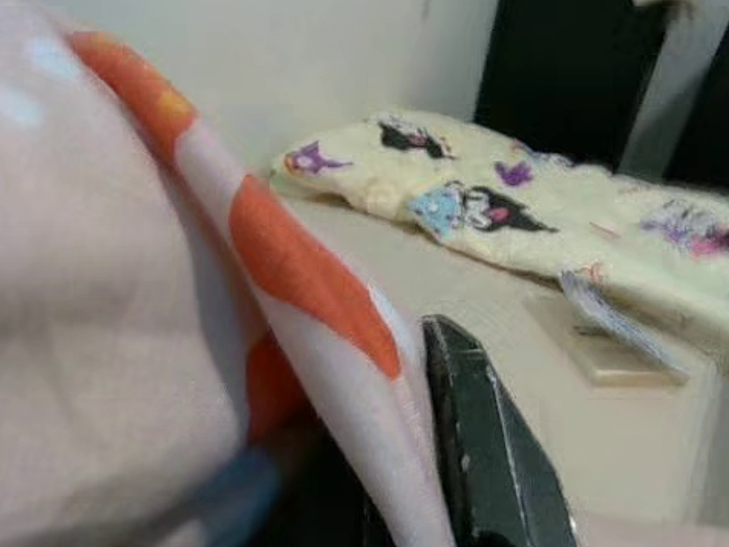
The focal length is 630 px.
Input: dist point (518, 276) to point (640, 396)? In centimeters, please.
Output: around 27.7 centimeters
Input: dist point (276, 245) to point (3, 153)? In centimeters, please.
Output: around 3.2 centimeters
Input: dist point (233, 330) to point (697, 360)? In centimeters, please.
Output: around 98.2 centimeters
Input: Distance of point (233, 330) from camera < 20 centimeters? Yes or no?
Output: yes
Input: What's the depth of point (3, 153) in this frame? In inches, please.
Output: around 2.7 inches
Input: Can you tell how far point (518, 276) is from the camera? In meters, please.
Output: around 1.015 meters
